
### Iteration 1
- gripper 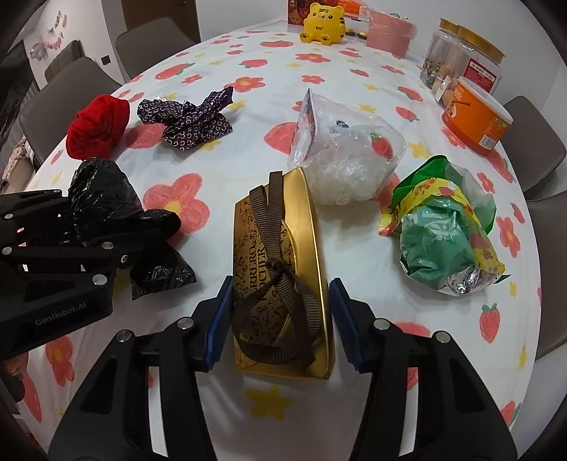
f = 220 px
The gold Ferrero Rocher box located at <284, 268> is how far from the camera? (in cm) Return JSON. {"result_cm": 8.8}
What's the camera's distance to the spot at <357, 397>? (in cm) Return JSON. {"result_cm": 9.0}
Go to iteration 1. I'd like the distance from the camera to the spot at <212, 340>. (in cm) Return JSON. {"result_cm": 6.8}
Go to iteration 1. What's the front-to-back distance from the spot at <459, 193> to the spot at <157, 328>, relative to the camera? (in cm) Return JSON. {"result_cm": 2.5}

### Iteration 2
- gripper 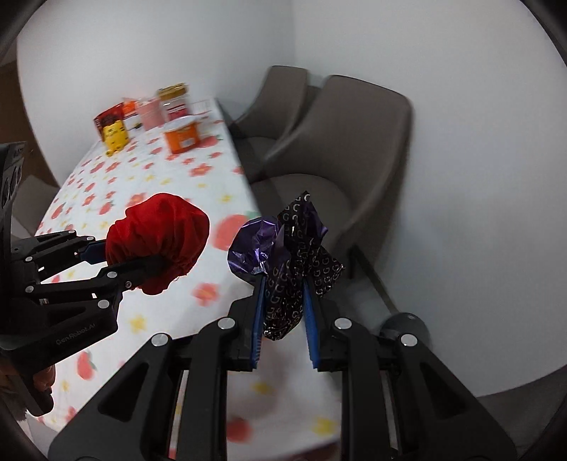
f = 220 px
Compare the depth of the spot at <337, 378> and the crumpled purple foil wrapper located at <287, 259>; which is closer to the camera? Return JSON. {"result": "crumpled purple foil wrapper located at <287, 259>"}
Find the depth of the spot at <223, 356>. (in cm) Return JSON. {"result_cm": 6.1}
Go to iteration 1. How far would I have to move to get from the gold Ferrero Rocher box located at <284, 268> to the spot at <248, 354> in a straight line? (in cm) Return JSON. {"result_cm": 4.5}
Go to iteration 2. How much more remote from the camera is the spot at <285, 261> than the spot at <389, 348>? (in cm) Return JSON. {"result_cm": 4.4}
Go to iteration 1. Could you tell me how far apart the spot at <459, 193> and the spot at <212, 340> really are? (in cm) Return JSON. {"result_cm": 12.8}
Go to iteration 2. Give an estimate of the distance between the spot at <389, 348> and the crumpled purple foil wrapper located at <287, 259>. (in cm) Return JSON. {"result_cm": 6.5}
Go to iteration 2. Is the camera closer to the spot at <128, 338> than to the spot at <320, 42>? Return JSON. {"result": true}
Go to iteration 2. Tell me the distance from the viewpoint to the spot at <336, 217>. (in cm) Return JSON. {"result_cm": 72.7}
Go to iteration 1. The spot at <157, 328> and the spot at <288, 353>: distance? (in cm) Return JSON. {"result_cm": 8.4}
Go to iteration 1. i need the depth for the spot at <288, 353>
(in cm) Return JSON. {"result_cm": 7.9}
